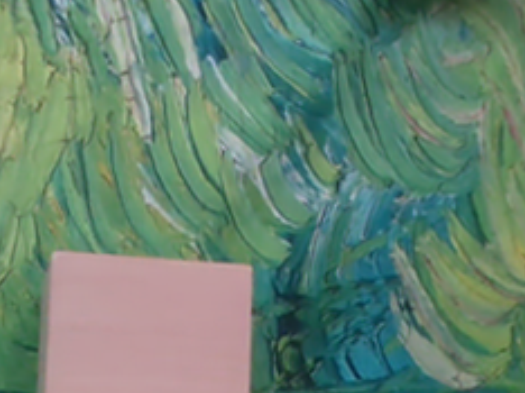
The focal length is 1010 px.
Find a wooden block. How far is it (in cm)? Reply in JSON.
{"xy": [146, 317], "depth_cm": 29.6}
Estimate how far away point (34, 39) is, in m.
0.35
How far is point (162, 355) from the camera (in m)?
0.30
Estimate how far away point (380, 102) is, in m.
0.38
